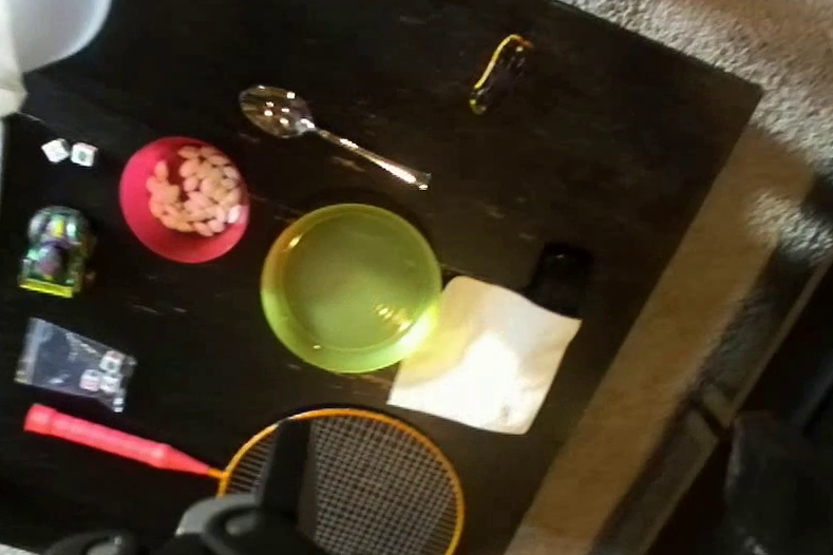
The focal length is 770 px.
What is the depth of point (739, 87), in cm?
73.4
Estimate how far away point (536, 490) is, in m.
0.938
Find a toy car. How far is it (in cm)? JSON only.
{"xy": [57, 250], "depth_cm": 76.9}
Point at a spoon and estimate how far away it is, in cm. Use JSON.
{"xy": [333, 139], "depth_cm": 75.8}
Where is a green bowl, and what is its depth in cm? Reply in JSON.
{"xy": [352, 288], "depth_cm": 82.1}
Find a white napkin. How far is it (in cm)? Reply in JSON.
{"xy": [497, 356], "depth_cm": 85.9}
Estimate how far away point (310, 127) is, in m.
0.751
